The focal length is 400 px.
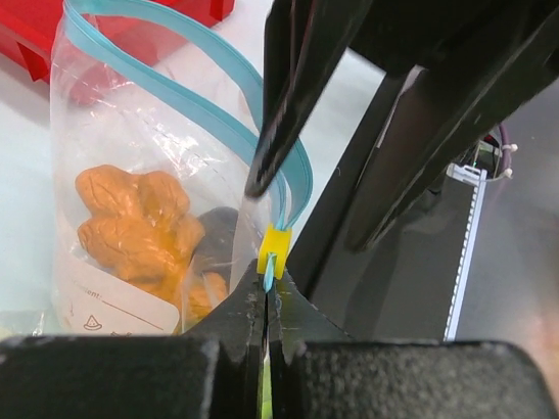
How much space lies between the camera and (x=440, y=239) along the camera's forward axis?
0.394m

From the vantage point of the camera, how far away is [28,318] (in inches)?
11.18

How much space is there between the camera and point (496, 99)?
0.353ft

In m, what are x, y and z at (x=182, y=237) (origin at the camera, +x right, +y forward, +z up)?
(-0.070, 0.288, -0.020)

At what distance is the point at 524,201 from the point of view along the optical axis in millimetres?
447

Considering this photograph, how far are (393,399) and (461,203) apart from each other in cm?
43.6

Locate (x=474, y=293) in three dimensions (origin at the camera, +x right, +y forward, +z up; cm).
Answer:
(18.1, 36.8, -7.8)

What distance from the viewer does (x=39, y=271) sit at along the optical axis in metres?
0.304

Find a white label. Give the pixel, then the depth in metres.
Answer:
[121, 305], 0.255 metres

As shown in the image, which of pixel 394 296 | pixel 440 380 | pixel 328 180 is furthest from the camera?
pixel 328 180

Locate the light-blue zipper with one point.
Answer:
(180, 92)

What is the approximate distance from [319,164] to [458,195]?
6.07 inches

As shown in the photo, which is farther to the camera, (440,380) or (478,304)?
(478,304)

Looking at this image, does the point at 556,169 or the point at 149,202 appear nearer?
the point at 149,202

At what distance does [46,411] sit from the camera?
29 millimetres

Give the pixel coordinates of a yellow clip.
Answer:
(273,247)

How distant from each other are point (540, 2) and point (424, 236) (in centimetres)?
31.1

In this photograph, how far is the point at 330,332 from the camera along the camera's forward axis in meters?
0.082

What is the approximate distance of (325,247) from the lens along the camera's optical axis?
1.209ft

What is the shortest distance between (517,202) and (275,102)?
0.413 meters
